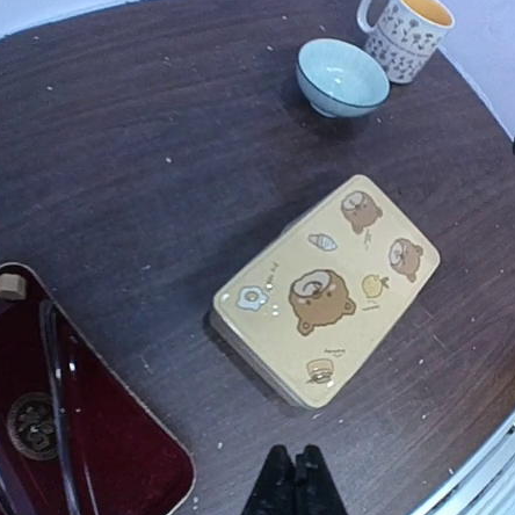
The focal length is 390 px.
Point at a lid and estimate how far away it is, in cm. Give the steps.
Position in the image: (312, 305)
Endpoints: (277, 239), (380, 341)
Apparent size = sqrt((380 - 277)^2 + (341 - 239)^2) = 145 px
Actual size: about 11.6 cm
Distance = focal length * actual size / apparent size = 390 * 11.6 / 145 = 31.2 cm
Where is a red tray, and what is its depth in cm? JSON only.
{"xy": [132, 468], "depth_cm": 25.8}
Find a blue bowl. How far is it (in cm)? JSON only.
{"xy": [341, 79], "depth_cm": 44.4}
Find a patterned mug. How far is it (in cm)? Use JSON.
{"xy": [408, 33], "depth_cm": 42.1}
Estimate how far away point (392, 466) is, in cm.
31.7
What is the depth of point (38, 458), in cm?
23.7
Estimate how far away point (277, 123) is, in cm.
41.9
